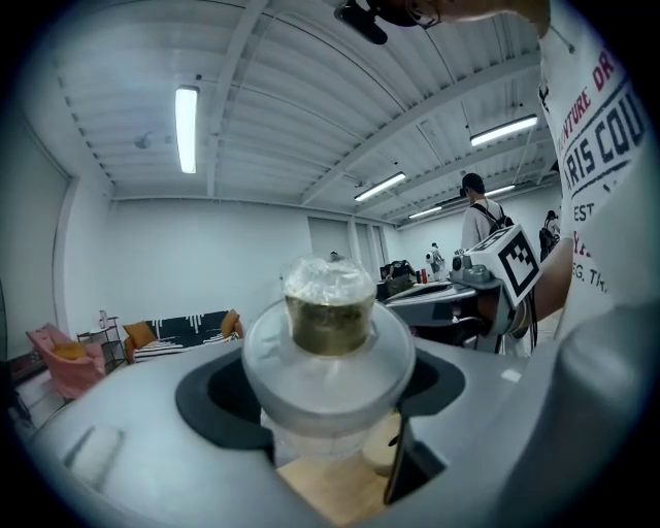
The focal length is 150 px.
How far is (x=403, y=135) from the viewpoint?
1.835 meters

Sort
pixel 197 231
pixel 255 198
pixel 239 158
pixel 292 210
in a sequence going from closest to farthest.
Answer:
pixel 239 158 → pixel 197 231 → pixel 255 198 → pixel 292 210

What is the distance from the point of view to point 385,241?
16.610 ft

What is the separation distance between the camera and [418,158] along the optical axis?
238.5 centimetres

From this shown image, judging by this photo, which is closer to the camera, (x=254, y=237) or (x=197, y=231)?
(x=197, y=231)

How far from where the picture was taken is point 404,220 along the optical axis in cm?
544.4

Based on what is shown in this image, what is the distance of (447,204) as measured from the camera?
4.321 m

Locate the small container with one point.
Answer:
[328, 319]

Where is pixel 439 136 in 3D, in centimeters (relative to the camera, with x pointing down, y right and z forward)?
(-203.9, 180.2, 178.4)

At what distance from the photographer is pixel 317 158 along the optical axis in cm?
224.0

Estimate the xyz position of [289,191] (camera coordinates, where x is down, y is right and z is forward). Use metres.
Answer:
(-1.532, -0.852, 3.135)

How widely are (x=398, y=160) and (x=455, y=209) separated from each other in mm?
3550

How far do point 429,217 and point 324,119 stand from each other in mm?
5150

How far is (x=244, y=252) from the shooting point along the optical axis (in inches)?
109.07

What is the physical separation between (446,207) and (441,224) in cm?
60.9

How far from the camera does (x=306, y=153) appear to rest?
2082mm

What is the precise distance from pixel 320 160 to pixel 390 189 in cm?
216.3

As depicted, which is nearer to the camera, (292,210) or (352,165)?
(352,165)
